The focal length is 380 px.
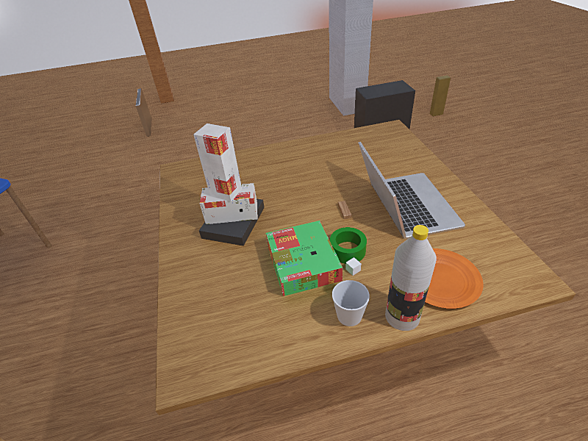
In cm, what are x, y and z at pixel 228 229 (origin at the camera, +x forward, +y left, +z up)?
(123.6, 21.3, -3.0)

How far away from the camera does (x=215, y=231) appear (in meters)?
1.232

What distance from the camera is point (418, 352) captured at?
158.8cm

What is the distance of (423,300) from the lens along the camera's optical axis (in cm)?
89.7

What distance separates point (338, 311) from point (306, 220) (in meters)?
0.420

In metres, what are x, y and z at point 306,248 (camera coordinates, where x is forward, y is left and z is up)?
(1.119, -0.038, -0.083)

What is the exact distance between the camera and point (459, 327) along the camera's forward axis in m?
0.973

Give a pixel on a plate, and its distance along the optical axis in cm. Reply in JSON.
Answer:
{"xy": [453, 281], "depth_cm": 106.6}

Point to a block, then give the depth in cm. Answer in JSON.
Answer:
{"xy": [344, 209], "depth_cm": 130.4}

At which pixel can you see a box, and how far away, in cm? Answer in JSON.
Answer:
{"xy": [218, 161], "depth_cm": 110.3}

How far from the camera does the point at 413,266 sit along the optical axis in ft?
2.662

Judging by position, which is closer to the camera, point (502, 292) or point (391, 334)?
point (391, 334)

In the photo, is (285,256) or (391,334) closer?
(391,334)

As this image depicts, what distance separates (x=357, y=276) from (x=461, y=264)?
0.302 meters

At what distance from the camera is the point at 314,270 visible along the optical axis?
1.057 meters

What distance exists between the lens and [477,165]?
2.542 metres

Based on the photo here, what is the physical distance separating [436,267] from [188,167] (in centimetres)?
104.4

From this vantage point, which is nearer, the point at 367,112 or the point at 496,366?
the point at 496,366

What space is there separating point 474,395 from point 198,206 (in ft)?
4.126

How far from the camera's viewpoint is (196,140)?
1.087 meters
